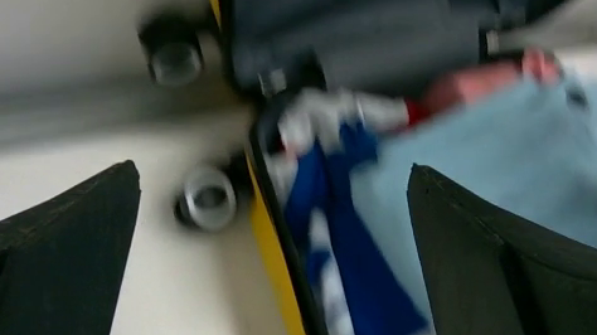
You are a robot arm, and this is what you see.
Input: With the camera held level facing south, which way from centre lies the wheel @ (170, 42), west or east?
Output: East.
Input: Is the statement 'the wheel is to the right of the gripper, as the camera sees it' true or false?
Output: False.
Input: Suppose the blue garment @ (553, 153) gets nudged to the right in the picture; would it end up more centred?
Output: No.
